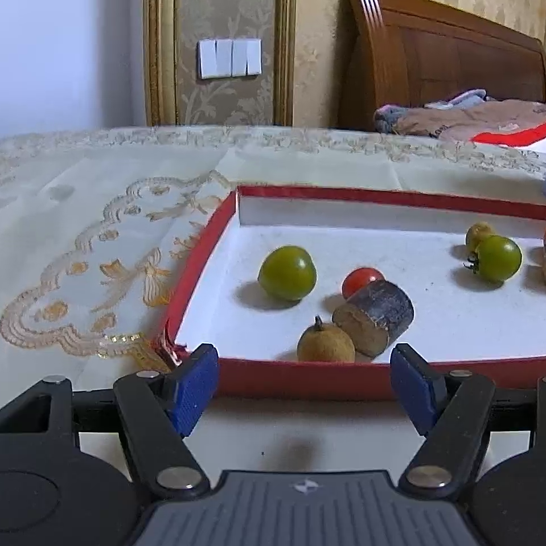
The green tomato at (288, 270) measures 3cm across.
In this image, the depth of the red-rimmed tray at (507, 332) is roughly 25cm.
